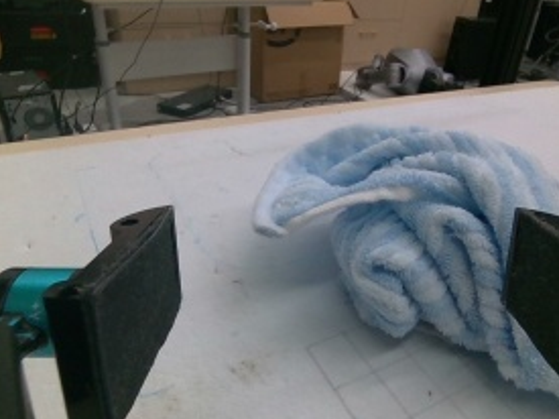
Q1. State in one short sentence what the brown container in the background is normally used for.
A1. A cardboard box is normally used for packing, shipping or storing things.

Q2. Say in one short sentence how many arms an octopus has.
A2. An octopus has eight arms.

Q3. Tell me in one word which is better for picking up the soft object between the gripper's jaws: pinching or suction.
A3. Pinching

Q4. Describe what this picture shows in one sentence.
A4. A crumpled light blue towel lies on a white table between two black gripper fingers, with a cardboard box and other equipment in the background.

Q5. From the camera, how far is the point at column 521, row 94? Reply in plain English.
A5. The point at column 521, row 94 lies at roughly 57 cm from the camera.

